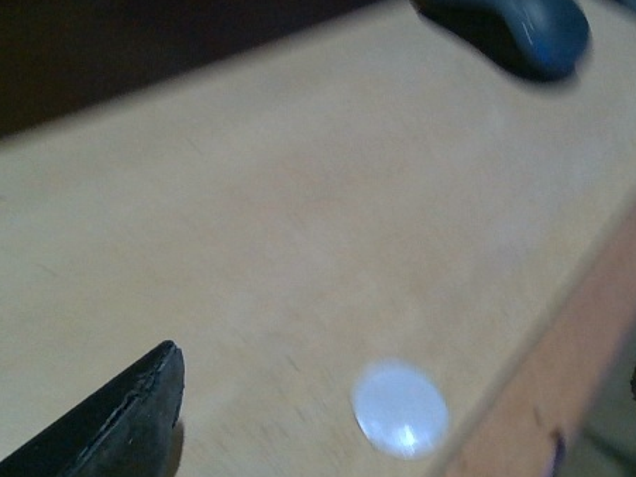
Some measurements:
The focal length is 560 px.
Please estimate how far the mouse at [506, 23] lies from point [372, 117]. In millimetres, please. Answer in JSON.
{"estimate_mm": 107}
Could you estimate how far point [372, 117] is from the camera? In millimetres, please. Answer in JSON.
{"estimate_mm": 238}
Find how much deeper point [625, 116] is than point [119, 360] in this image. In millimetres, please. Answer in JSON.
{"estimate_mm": 151}
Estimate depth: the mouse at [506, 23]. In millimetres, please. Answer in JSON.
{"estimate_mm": 285}
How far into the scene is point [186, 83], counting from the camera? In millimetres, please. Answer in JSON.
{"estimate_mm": 226}
